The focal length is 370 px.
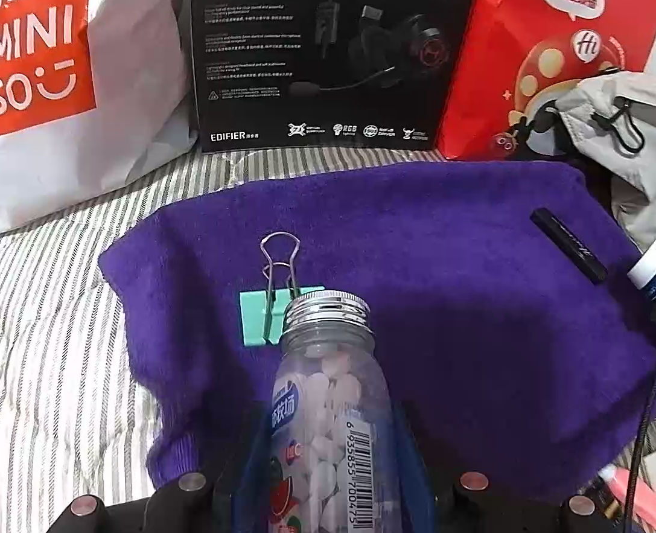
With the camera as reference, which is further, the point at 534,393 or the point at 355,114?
the point at 355,114

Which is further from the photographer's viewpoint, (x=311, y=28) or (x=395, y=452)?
(x=311, y=28)

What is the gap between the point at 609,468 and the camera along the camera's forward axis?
0.445ft

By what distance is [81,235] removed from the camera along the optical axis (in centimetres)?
23.0

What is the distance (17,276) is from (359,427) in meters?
0.264

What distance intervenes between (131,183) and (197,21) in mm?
138

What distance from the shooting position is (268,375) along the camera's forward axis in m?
0.168

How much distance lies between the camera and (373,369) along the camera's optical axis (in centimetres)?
10.4

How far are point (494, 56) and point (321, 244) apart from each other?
21.5 cm

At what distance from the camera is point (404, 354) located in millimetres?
181

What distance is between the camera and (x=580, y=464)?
5.58 inches

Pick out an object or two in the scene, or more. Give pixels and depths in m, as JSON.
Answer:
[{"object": "teal binder clip", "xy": [271, 308], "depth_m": 0.173}, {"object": "purple towel", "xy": [458, 272], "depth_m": 0.223}]

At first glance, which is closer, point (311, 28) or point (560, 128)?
point (311, 28)

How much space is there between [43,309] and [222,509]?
20.6 cm

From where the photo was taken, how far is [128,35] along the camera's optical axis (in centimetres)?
17.0

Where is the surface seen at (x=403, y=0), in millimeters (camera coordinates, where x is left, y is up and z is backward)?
(-54, 202, -221)

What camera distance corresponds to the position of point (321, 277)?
0.210 m

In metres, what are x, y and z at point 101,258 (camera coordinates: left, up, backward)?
(0.124, 0.008, -0.177)
